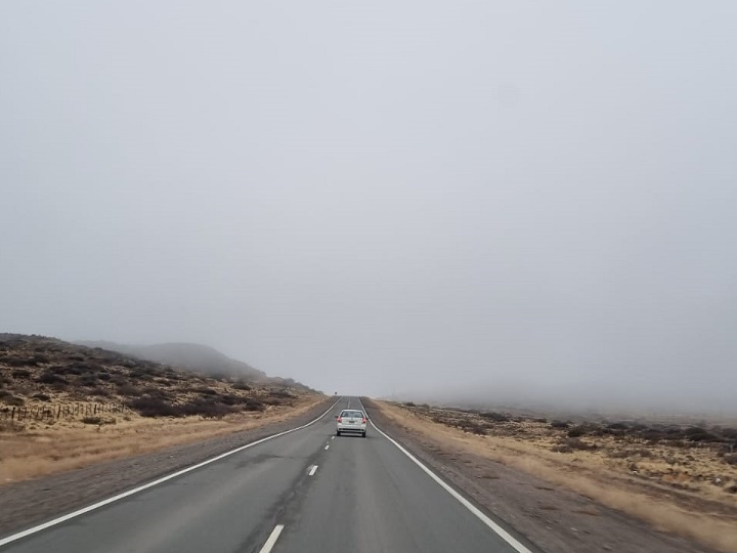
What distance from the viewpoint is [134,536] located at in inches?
372

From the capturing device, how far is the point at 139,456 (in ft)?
73.3

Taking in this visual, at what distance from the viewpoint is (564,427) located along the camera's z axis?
62.3 m

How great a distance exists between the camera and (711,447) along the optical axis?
4052cm

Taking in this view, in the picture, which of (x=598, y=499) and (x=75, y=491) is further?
(x=598, y=499)

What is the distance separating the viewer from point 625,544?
1078 centimetres

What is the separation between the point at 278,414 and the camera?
66028mm

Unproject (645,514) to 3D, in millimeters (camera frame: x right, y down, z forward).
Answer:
(5349, 4618, 14255)

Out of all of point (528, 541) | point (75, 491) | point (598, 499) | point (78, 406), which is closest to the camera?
point (528, 541)

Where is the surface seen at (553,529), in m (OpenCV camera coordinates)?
(2.93, 4.03, 11.63)

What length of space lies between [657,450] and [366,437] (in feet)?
48.8

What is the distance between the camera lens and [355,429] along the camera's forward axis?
124 ft

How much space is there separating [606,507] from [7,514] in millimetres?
11531

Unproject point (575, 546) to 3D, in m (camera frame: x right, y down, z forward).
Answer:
(2.89, 3.78, 10.25)

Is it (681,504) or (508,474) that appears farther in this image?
(508,474)

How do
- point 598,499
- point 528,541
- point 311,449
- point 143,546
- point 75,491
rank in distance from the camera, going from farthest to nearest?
point 311,449, point 598,499, point 75,491, point 528,541, point 143,546

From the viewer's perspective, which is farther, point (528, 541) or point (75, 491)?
point (75, 491)

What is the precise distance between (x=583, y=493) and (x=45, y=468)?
13.3 meters

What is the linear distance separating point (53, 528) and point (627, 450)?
33385mm

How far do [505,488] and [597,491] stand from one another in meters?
2.33

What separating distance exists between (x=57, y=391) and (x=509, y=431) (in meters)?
33.5

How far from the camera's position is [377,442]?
33.5 m

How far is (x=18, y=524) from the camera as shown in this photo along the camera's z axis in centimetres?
989
